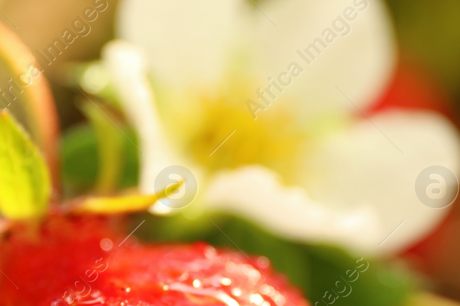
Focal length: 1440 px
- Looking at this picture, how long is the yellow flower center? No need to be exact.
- 0.01 meters.
